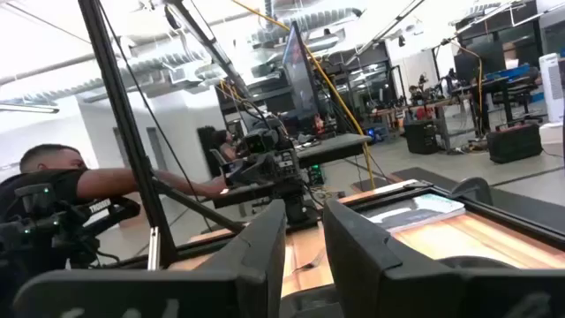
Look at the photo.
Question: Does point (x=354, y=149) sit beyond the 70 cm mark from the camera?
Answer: yes

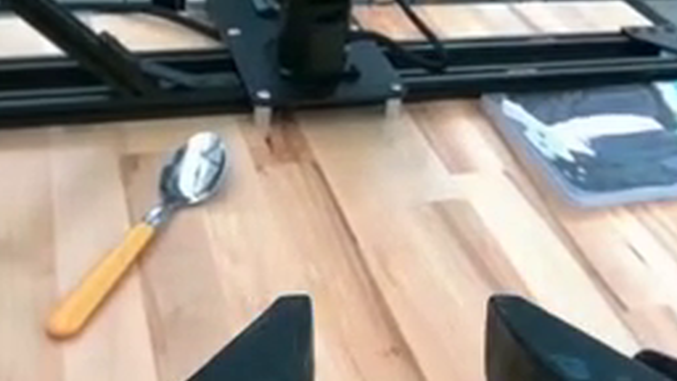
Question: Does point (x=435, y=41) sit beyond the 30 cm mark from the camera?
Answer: yes

